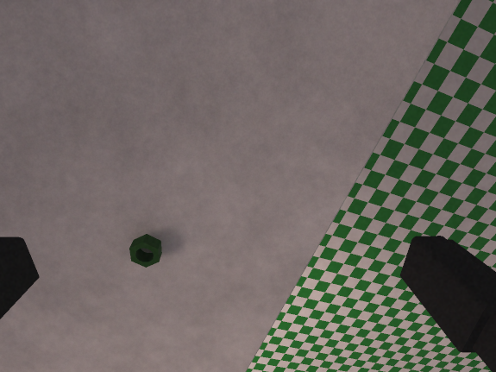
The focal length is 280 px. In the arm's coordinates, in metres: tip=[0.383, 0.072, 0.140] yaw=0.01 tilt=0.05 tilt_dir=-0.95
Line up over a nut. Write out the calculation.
Nut: pixel (143, 255)
Going straight down, the gripper lands at: (223, 149)
Offset right in the picture ≈ -0.060 m
Offset up in the picture ≈ -0.076 m
Picture right, in the arm's axes = (cos(yaw), sin(yaw)) = (cos(0.01), sin(0.01)) = (1.000, 0.010)
Picture up, in the arm's axes = (-sin(yaw), cos(yaw)) = (-0.010, 1.000)
Move = offset right × picture right + offset up × picture up = -0.060 × (1.000, 0.010) + (-0.076) × (-0.010, 1.000) = (-0.059, -0.077) m
New position = tip + move = (0.383, 0.072) + (-0.059, -0.077) = (0.324, -0.005) m
Length of the move = √((-0.059)² + (-0.077)²) = 0.097 m
Lined up to begin with (within 0.02 m)? 0.097 ≥ 0.02, so no
